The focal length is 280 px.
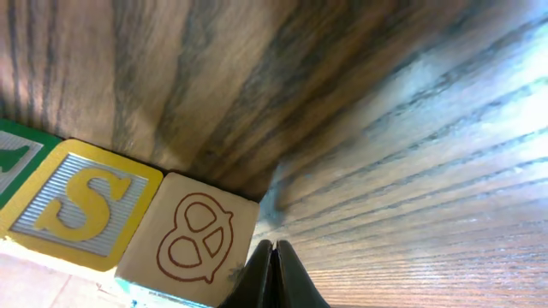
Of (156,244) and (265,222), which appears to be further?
(265,222)

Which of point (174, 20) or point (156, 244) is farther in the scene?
point (156, 244)

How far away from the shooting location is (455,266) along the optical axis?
0.09 metres

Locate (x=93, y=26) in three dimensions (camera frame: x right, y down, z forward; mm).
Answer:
(-30, -21, 46)

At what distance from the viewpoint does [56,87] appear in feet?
0.20

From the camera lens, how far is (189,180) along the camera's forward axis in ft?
0.27

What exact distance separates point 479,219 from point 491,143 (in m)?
0.03

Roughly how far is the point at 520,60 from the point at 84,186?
0.10 metres

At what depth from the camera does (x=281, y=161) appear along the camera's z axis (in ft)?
0.22

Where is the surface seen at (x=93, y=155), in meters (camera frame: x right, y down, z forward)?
(-0.051, 0.001, 0.079)

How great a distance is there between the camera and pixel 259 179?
0.07m

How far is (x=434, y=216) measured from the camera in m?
0.07

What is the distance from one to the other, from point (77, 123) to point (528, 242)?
122 mm

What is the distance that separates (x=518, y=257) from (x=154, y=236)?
0.10 m

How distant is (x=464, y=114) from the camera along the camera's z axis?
44 millimetres

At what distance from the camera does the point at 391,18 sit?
0.04 metres

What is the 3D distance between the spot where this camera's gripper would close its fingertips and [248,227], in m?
0.02

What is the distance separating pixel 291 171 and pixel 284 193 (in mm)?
12

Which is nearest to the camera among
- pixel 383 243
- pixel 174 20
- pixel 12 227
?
pixel 174 20

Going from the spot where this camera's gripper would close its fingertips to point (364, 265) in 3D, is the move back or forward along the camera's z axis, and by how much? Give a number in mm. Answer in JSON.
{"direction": "forward", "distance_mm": 19}

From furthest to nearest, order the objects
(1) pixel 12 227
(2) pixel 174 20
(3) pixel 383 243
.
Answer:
1. (3) pixel 383 243
2. (1) pixel 12 227
3. (2) pixel 174 20

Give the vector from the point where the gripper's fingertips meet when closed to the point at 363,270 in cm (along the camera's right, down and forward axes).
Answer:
(4.0, 1.6, 2.4)

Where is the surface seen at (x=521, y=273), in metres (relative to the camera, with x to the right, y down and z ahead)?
(0.079, 0.038, 0.088)

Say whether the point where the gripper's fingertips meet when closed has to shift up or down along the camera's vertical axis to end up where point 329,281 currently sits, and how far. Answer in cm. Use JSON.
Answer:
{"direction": "down", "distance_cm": 3.3}

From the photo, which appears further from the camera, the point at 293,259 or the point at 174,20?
the point at 293,259

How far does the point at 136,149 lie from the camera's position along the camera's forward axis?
77 millimetres

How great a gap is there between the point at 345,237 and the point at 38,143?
0.320 feet
